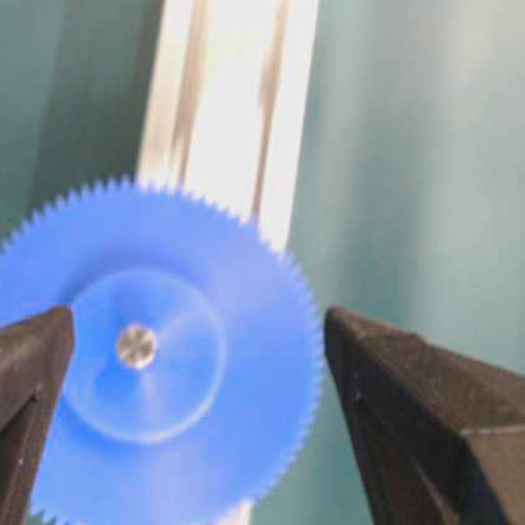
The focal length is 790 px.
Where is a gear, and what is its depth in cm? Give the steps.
Location: (191, 394)
Edges: (84, 187), (219, 518)
Span in the image = sqrt((219 - 84)^2 + (518 - 187)^2) = 357 px
Actual span ≈ 10.9 cm
Distance from the camera = focal length * actual span / span in the image = 790 * 10.9 / 357 = 24.1 cm
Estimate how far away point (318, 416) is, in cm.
29.5
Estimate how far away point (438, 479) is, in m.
0.110
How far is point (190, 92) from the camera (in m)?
0.283
